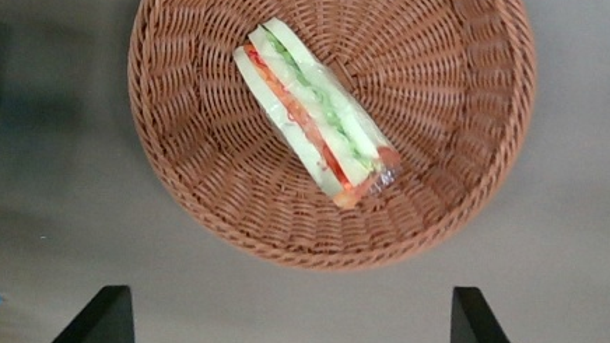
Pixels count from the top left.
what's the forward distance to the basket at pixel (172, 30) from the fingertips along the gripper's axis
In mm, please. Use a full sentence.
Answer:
Along where the gripper points, the separation between its tips and the basket at pixel (172, 30) is 252 millimetres.
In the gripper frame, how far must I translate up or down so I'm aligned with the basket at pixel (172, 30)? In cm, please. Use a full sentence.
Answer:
The up/down move of the end effector in its own frame that lines it up with the basket at pixel (172, 30) is 8 centimetres up.
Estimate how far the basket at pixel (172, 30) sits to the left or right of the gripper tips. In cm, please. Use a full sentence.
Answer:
The lateral offset of the basket at pixel (172, 30) from the gripper fingertips is 11 centimetres left.
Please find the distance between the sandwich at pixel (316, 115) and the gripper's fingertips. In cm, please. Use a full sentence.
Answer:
From the end effector fingertips to the sandwich at pixel (316, 115) it is 20 centimetres.
